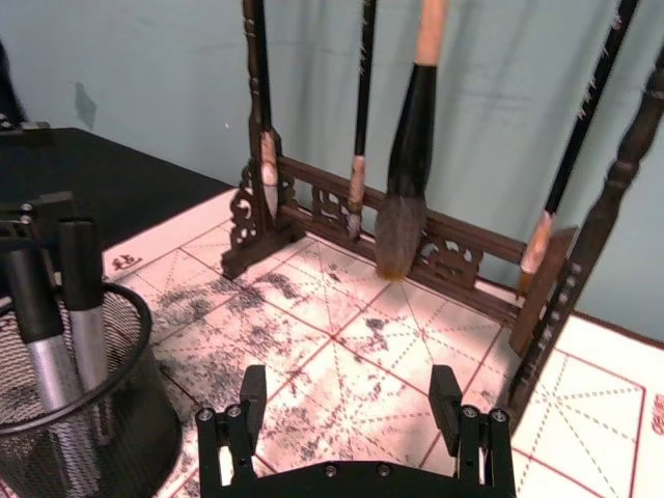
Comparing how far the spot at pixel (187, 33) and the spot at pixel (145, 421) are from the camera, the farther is the spot at pixel (187, 33).
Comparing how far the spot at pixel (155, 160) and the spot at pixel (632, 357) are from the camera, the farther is the spot at pixel (155, 160).
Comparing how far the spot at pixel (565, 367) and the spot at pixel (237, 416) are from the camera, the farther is the spot at pixel (565, 367).
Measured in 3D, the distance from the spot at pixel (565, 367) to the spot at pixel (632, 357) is 5.4cm.
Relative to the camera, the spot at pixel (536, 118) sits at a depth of 30.4cm.
